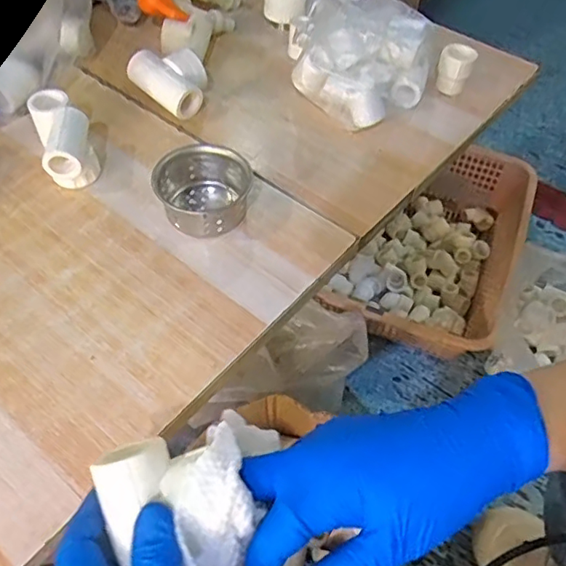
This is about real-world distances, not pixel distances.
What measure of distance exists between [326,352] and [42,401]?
0.441 m

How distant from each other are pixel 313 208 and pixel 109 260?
16.9 cm

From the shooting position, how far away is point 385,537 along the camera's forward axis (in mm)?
245

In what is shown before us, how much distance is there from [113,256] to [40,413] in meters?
0.130

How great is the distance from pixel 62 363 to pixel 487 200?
92.6 centimetres

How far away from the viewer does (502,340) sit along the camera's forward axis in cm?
79.8

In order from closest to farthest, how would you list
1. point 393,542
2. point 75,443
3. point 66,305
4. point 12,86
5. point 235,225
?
1. point 393,542
2. point 75,443
3. point 66,305
4. point 235,225
5. point 12,86

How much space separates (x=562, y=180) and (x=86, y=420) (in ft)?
3.830

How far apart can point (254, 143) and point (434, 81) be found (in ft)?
0.684

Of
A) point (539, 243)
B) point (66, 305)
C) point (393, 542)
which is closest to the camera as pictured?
point (393, 542)

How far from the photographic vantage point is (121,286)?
15.97 inches

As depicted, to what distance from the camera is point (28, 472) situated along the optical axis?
0.322 metres

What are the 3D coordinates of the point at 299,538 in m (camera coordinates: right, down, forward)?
(0.007, 0.112, 0.241)

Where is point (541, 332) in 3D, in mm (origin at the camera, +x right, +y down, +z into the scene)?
(408, 77, 877)

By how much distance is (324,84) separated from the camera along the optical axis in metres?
0.515

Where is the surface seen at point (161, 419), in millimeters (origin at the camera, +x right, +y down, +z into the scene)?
(-76, 86, 347)

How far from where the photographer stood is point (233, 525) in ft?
0.802

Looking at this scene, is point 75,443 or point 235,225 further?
point 235,225

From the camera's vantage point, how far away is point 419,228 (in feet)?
3.455

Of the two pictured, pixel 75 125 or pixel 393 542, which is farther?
pixel 75 125

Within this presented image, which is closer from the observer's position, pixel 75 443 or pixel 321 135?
pixel 75 443

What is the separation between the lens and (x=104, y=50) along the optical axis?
1.965 ft

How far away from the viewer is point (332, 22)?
1.678 feet
